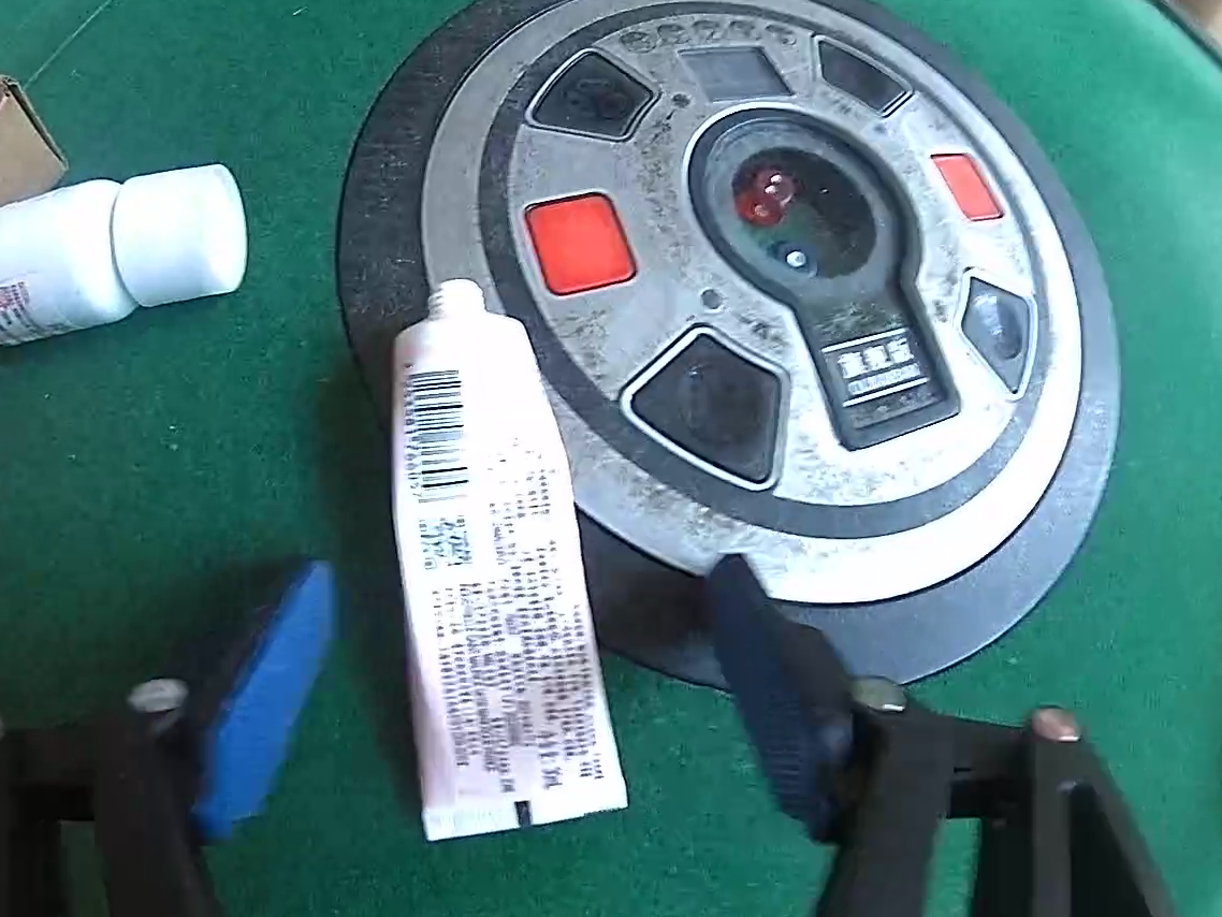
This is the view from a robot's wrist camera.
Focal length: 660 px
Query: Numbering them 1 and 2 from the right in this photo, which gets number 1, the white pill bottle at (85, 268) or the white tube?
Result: The white tube.
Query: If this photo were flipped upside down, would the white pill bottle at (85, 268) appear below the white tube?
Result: Yes.
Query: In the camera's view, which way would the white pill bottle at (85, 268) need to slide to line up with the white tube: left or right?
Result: Right.
